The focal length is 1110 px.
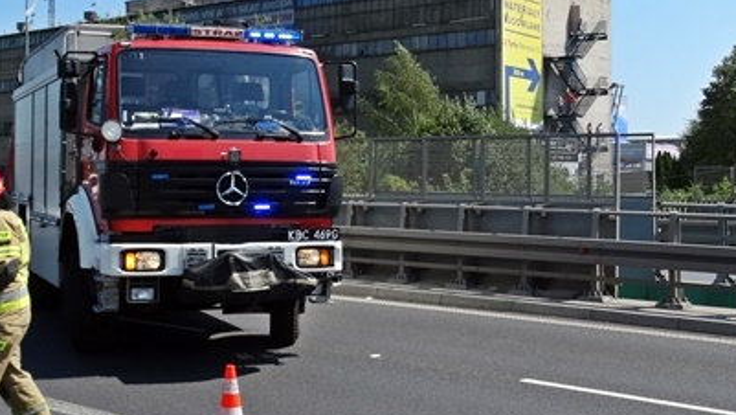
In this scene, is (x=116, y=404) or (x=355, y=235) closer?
(x=116, y=404)

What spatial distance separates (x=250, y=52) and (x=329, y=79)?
39.4 inches

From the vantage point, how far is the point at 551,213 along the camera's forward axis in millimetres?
16606

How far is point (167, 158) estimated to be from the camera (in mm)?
9585

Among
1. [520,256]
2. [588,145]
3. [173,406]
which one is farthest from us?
[588,145]

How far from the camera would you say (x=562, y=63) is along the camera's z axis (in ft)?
267

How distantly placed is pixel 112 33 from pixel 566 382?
6069mm

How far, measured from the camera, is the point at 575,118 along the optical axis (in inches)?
3143

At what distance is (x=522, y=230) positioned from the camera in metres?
17.0

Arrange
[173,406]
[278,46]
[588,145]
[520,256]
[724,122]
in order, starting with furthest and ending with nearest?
[724,122] → [588,145] → [520,256] → [278,46] → [173,406]

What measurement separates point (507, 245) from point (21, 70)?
6.98 metres

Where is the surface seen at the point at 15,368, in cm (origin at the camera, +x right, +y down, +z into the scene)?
(-212, 97, 659)

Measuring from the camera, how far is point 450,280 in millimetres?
16387

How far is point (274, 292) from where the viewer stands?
9.74 metres

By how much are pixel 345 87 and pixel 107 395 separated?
387 centimetres

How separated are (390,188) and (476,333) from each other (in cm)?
827

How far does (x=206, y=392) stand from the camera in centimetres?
909

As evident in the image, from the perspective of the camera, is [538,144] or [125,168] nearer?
[125,168]

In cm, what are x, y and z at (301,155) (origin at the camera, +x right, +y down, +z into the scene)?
(-61, -48, 1019)

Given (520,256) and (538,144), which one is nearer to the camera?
(520,256)

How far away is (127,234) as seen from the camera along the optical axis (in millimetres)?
9552

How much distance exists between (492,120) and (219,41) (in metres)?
41.8

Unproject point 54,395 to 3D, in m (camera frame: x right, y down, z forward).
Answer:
(-2.52, 1.52, 8.85)
